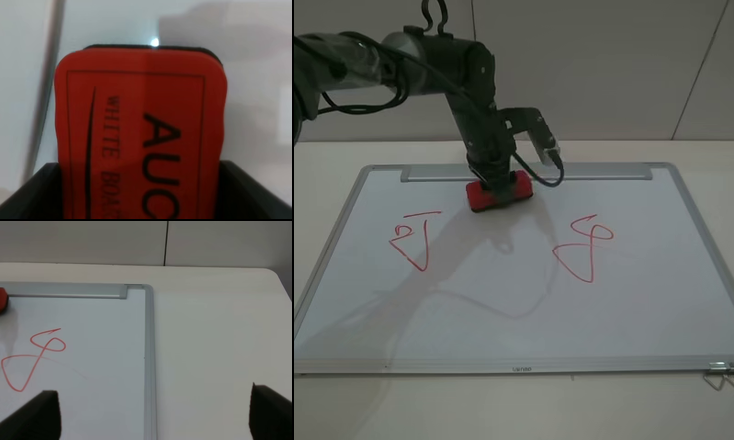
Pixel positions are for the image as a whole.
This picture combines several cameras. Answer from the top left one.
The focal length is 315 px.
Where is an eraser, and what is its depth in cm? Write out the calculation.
Location: (141, 136)
Opposite edges: (56, 131), (223, 131)
Size in pixels = 223 - 56 = 167 px
Actual size: about 4.9 cm
Depth = focal length * actual size / size in pixels = 315 * 4.9 / 167 = 9.2 cm
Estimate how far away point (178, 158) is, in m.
0.092
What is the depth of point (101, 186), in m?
0.097
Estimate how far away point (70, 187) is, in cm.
9.9
